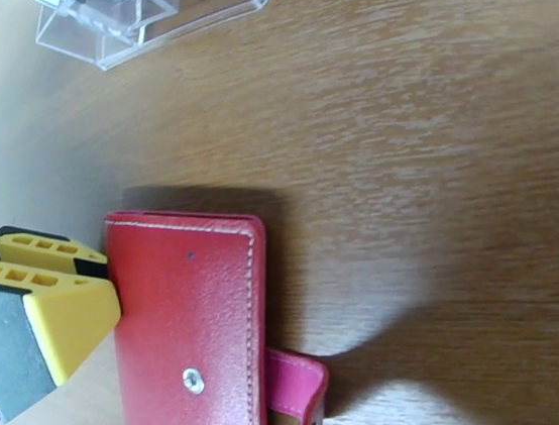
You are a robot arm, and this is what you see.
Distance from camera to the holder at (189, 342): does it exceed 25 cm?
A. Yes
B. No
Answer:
B
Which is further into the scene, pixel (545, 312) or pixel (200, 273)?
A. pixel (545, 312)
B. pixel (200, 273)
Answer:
B
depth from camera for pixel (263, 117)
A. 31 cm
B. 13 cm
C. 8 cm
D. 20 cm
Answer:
B
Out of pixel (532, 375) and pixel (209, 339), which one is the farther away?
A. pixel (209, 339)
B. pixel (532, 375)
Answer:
A
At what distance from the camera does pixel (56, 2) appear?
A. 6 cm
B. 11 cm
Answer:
B
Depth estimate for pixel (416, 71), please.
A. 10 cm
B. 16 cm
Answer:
A
